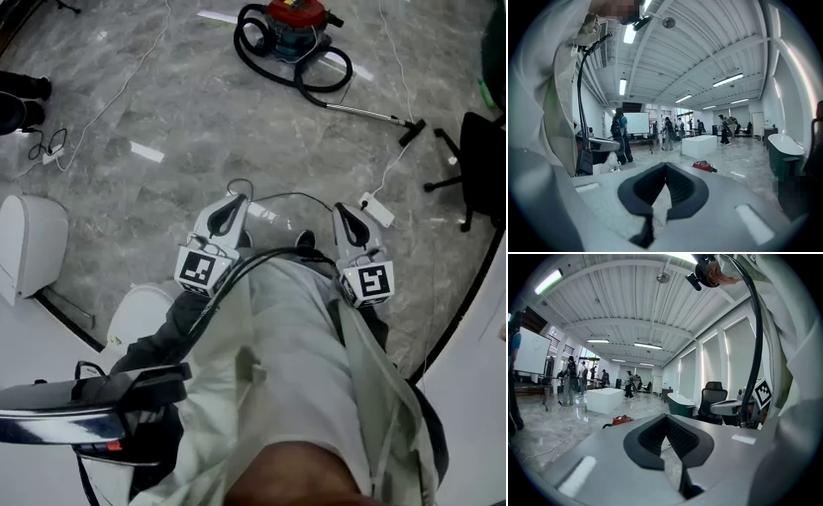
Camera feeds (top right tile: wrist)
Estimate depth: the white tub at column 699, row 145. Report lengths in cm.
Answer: 212.5 centimeters
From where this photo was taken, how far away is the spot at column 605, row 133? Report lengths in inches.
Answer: 164.9 inches
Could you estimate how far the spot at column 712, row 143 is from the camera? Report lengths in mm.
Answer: 2580 millimeters
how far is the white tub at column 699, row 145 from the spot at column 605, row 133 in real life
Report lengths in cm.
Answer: 556.1 centimeters
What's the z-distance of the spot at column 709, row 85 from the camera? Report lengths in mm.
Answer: 3057 millimeters
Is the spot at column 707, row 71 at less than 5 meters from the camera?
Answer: yes
